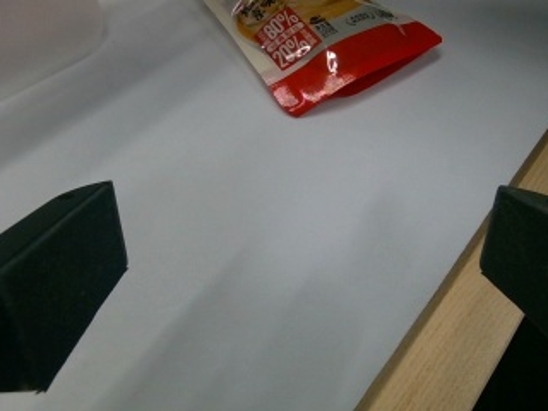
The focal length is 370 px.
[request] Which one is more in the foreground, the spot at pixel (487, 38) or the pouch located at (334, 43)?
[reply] The pouch located at (334, 43)
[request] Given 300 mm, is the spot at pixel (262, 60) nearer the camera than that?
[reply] Yes
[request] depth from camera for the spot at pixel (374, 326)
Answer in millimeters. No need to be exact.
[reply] 127 mm
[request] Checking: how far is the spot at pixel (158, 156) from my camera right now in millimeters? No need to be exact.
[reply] 163 mm
